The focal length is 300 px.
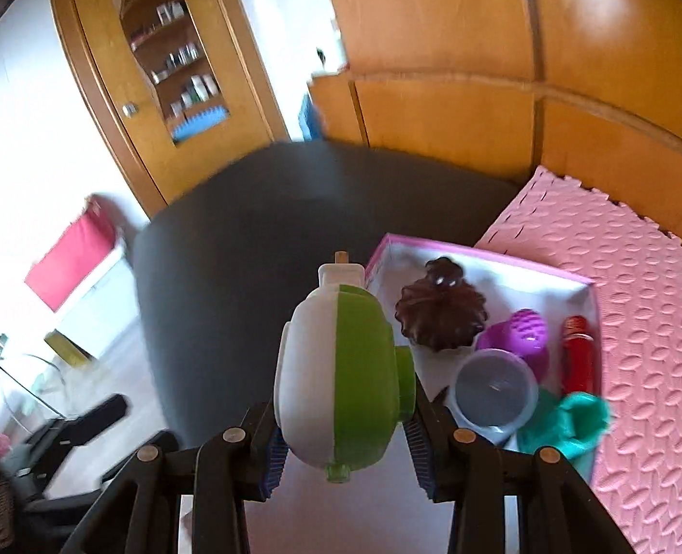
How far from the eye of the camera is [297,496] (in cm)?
14.9

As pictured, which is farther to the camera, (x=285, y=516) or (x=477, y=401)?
(x=285, y=516)

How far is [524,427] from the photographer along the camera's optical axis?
138mm

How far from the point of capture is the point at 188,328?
1.110 feet

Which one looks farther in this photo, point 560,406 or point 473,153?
point 473,153

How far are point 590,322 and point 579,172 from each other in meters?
0.290

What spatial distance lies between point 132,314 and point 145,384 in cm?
47.1

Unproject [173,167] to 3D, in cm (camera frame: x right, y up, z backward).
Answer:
(-97.3, 65.5, -145.1)

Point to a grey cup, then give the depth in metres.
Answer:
(494, 396), 0.112 metres

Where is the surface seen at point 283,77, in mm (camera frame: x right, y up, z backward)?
(-343, 1185, -1450)

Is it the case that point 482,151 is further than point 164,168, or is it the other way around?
point 164,168

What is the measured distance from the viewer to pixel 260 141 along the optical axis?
175.8cm

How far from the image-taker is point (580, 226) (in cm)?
25.6

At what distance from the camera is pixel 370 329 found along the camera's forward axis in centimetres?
9.3

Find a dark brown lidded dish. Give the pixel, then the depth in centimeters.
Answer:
(439,312), 18.3 centimeters

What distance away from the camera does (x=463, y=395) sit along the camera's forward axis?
0.387 feet

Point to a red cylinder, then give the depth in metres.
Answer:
[578, 353], 0.146 metres

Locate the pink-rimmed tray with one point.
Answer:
(500, 257)

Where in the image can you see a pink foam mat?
[654,349]

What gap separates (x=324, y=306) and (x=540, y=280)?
0.196 m

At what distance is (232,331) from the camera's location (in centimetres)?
30.9

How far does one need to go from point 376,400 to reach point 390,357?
16 mm
